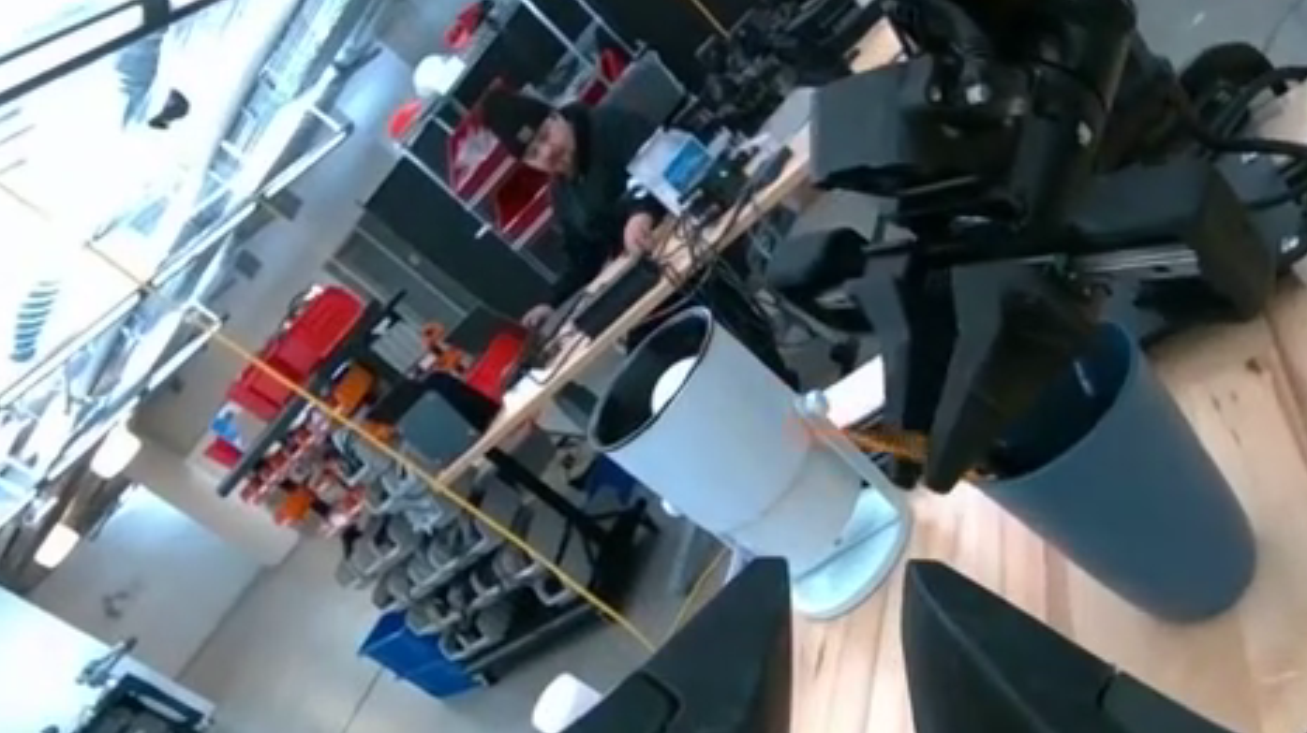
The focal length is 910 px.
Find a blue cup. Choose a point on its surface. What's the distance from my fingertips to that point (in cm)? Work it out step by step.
Where the fingertips would meet: at (850, 607), depth ≈ 11.0 cm
Blue cup: at (1111, 481), depth ≈ 34.0 cm
Ahead = object depth - fingertip depth = 34.0 - 11.0 = 23.0 cm
Right of the fingertips ≈ 11.9 cm
Down from the fingertips ≈ -0.7 cm
Straight-line distance = √(ahead² + right² + down²) = √(23.0² + 11.9² + (-0.7)²) = 25.9 cm
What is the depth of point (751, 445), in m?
0.535
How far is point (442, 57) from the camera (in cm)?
472.2
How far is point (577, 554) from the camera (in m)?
3.146
